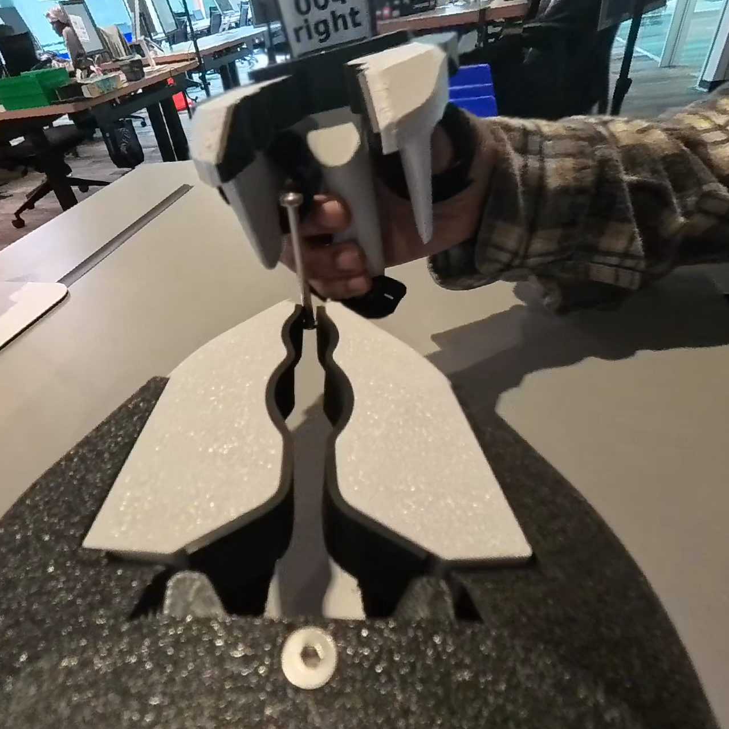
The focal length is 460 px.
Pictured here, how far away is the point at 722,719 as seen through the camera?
17.4cm

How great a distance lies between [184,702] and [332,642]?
16 mm

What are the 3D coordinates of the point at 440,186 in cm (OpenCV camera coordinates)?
(3.4, -8.5, 22.0)

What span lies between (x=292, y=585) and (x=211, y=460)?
160 mm

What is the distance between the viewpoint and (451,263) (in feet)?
0.939

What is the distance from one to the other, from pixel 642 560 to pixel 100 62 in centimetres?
393.3

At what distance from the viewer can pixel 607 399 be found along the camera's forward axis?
287mm

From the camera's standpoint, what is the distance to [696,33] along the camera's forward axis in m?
4.261

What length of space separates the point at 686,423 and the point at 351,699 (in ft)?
0.921

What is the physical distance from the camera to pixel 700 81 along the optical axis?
3584mm

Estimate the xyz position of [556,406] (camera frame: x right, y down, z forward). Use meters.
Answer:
(0.109, 0.024, 0.284)

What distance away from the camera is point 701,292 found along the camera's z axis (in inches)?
14.34

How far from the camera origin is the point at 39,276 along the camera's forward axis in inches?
18.86

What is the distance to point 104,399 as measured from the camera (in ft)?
1.030
